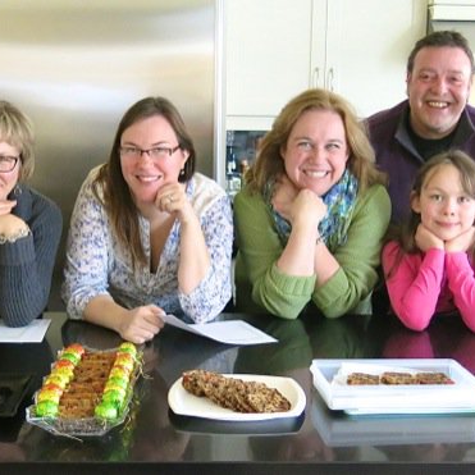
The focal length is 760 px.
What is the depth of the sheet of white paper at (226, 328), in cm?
166.9
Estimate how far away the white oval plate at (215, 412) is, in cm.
123.5
